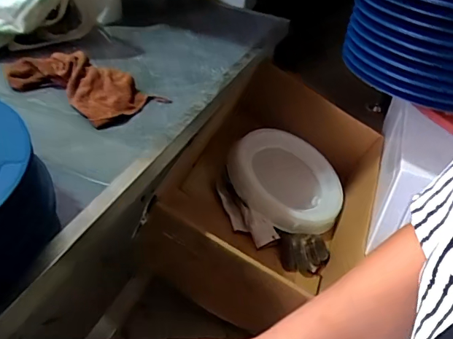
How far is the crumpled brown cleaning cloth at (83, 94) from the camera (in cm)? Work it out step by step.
Endpoints: (4, 69), (170, 101)
Actual span ~ 30.8 cm
Span in pixels = sqrt((170 - 4)**2 + (101 - 69)**2) = 169 px
Focal length ~ 440 px
Depth = focal length * actual span / span in pixels = 440 * 30.8 / 169 = 80.2 cm
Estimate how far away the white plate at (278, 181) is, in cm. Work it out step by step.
Endpoints: (234, 144), (335, 221)
Actual span ~ 35.3 cm
Span in pixels = sqrt((335 - 234)**2 + (221 - 144)**2) = 127 px
Depth = focal length * actual span / span in pixels = 440 * 35.3 / 127 = 122.3 cm
